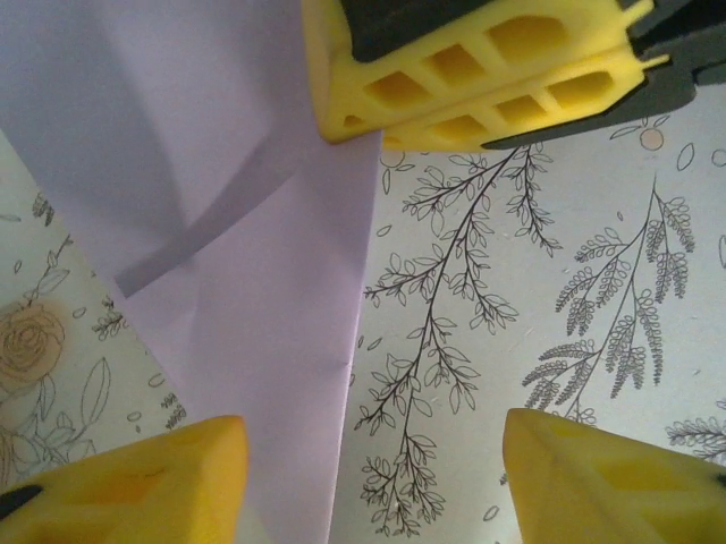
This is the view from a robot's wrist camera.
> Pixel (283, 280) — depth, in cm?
around 13.7 centimeters
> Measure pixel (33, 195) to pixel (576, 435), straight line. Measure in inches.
around 7.4 inches
